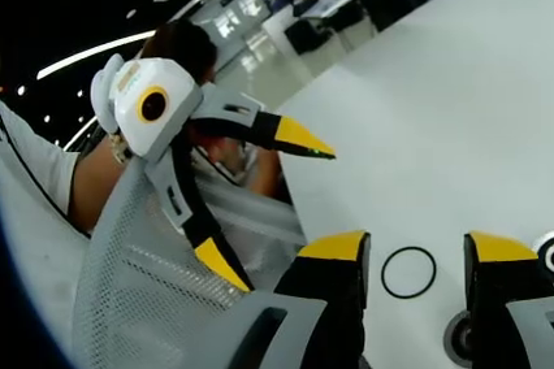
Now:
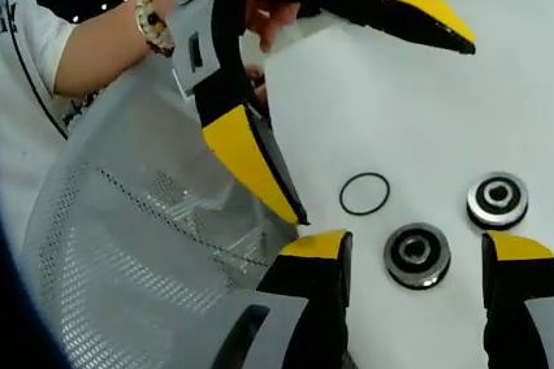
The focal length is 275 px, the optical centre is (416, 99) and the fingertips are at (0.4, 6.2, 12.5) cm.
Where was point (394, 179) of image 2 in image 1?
[440, 254]
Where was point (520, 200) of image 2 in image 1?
out of view
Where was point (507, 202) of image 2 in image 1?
out of view
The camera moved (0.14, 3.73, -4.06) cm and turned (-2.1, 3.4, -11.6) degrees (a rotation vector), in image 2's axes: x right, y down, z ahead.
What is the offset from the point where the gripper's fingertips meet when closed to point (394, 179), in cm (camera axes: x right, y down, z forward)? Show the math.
In image 1: (440, 254)
Lens distortion: too large to triangulate
Depth ≈ 22.3 cm
Right of the camera ≈ -1.9 cm
Down from the camera ≈ 6.8 cm
From the fingertips = (right, down, depth) - fingertips = (-1.9, 6.8, 22.3) - (0.4, 6.2, 12.5) = (-2.3, 0.6, 9.8) cm
If I closed now, would that point be between the fingertips? no
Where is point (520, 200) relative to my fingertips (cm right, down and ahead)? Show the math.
In image 1: out of view, so can't triangulate
Depth ≈ 16.4 cm
Right of the camera ≈ 6.9 cm
Down from the camera ≈ 6.7 cm
From the fingertips = (right, down, depth) - fingertips = (6.9, 6.7, 16.4) - (0.4, 6.2, 12.5) = (6.5, 0.5, 3.9) cm
If I closed now, would that point be between the fingertips? no
